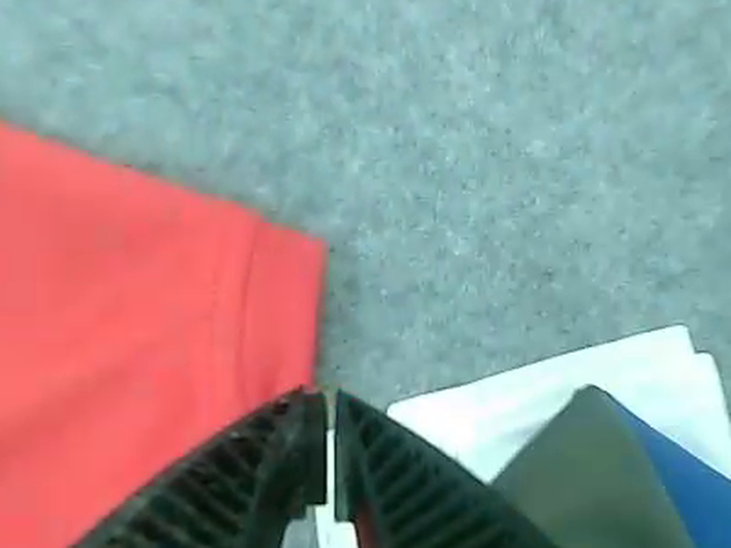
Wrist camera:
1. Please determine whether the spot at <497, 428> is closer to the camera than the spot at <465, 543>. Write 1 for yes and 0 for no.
0
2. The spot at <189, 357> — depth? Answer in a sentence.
The camera is separated from the spot at <189, 357> by 232 mm.
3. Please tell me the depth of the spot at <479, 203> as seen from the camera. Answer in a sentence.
By my estimate, the spot at <479, 203> is 253 mm from the camera.
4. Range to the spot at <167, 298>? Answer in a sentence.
From where the picture was taken, the spot at <167, 298> is about 231 mm away.
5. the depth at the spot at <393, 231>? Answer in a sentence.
The z-distance from the camera to the spot at <393, 231> is 247 mm.
